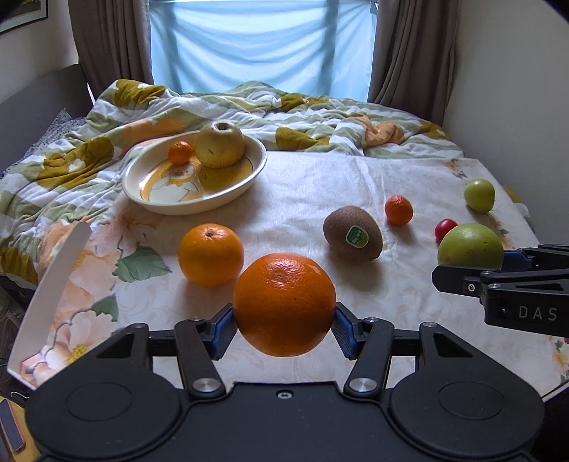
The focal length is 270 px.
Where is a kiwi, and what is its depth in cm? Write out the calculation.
Position in the image: (352, 233)
Edges: (338, 208), (367, 260)
Size in pixels = √((367 - 338)² + (260 - 208)²) = 60 px
Real size ≈ 5.7 cm
Depth = focal length × real size / size in pixels = 270 × 5.7 / 60 = 25.6 cm
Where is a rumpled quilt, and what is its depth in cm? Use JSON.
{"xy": [302, 117], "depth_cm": 97.9}
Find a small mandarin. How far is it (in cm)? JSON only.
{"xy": [179, 153], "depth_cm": 34.6}
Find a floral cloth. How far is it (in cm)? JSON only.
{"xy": [313, 185], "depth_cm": 34.3}
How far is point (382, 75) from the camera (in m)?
1.159
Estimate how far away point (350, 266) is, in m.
0.254
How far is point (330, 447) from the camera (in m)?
0.041
